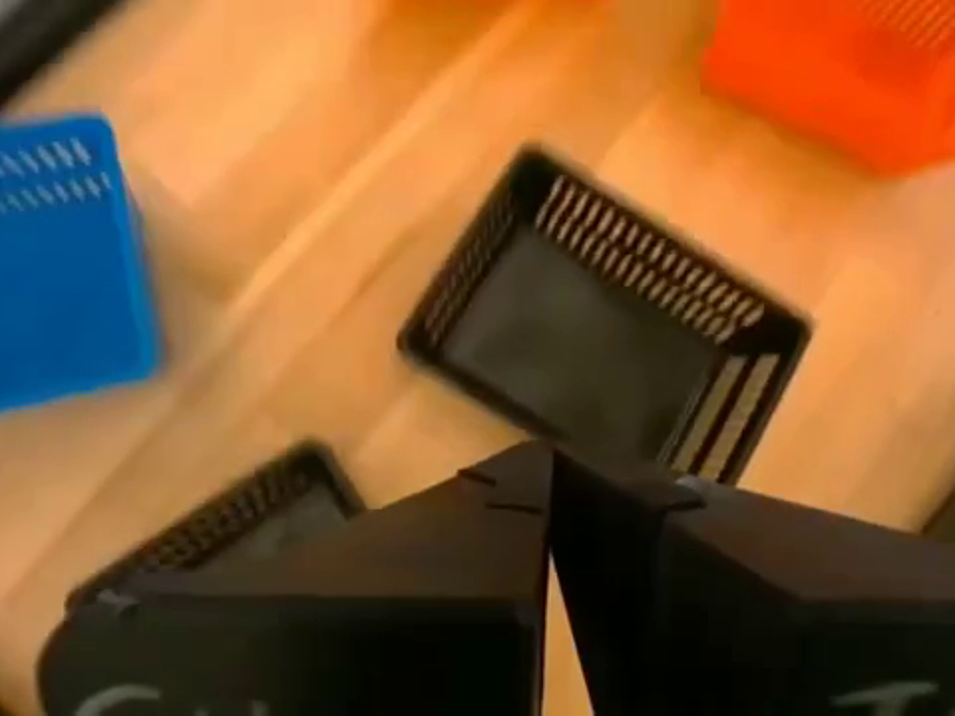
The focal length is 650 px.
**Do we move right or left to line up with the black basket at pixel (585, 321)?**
Right, as far as I can tell.

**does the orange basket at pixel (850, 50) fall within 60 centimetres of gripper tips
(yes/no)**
Yes.

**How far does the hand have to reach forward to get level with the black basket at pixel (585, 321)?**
That'd be 0.232 metres.

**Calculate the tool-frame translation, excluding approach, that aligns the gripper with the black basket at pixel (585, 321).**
Move the gripper 0.043 metres right and 0.040 metres down.

